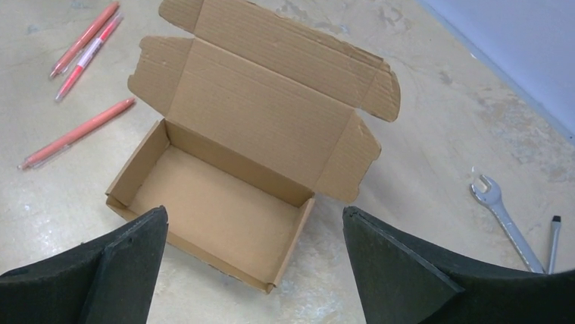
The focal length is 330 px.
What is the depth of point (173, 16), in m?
0.319
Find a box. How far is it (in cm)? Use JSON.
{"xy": [257, 86], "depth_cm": 32.2}
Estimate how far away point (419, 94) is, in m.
0.446
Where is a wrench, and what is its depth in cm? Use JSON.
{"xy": [489, 198], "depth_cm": 38.3}
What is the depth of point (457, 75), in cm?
46.5
